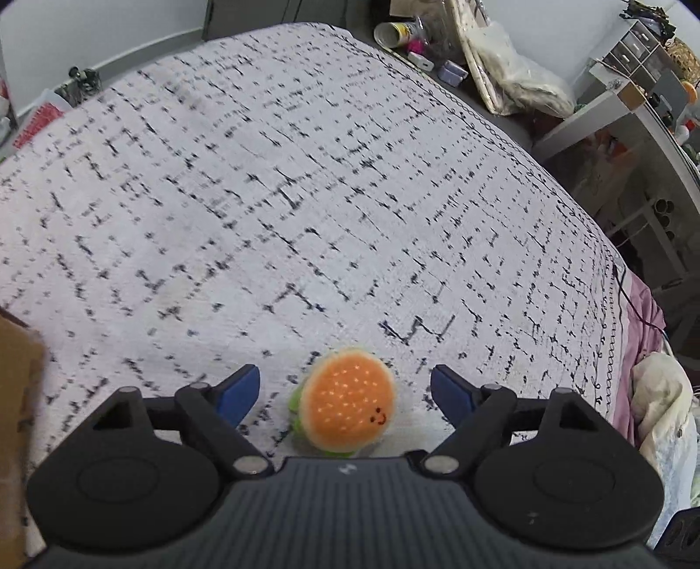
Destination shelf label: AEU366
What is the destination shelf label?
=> The destination shelf label is AEU366.
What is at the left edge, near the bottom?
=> It is part of a brown cardboard box.
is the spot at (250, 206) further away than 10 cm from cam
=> Yes
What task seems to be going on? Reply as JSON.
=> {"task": "picking up the toy burger with the gripper"}
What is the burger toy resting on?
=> The black-and-white patterned cloth
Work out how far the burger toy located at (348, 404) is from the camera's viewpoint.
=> 15.4 cm
